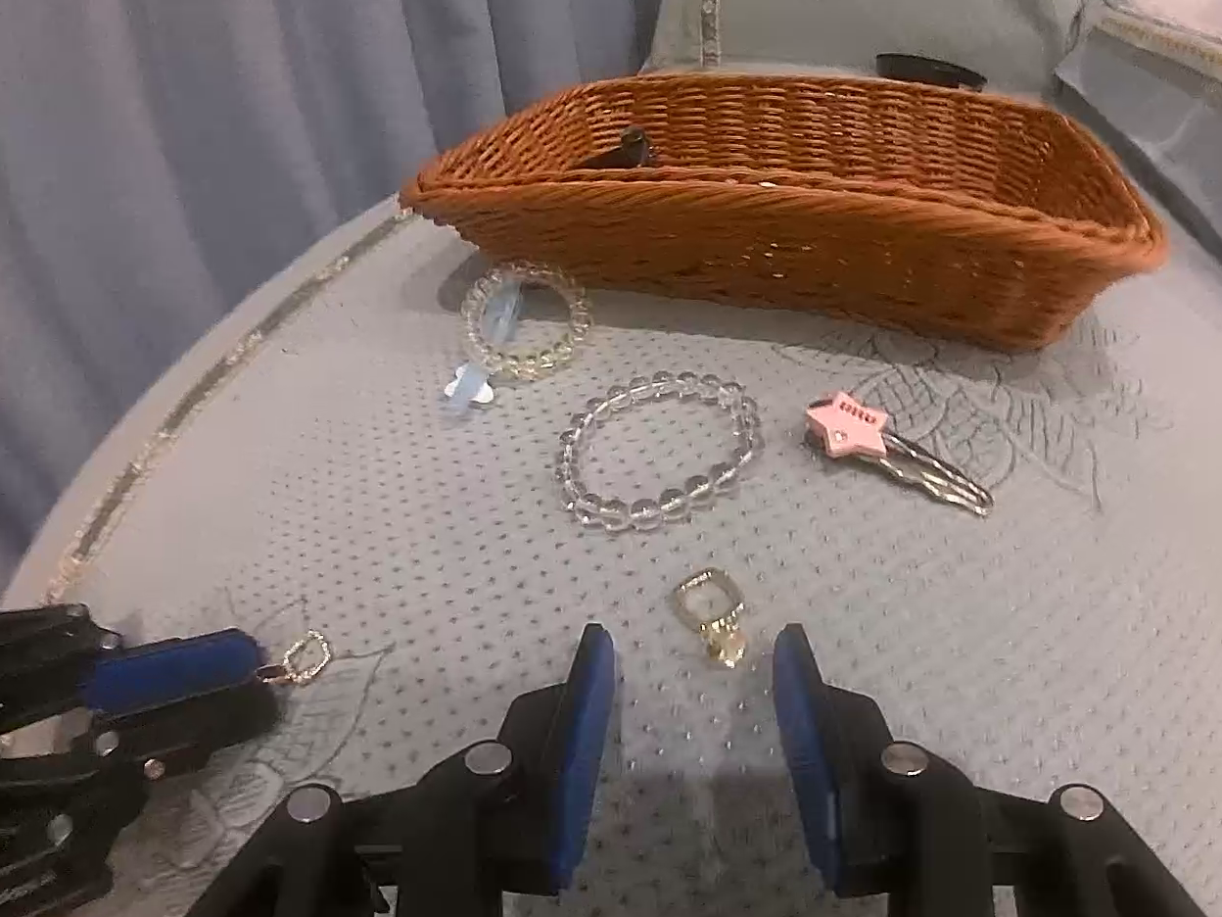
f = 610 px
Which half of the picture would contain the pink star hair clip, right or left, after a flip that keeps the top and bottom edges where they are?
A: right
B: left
B: left
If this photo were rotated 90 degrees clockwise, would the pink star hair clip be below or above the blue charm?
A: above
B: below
B: below
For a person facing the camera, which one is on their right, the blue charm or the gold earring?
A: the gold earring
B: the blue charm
B: the blue charm
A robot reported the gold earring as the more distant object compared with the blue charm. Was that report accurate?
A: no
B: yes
A: no
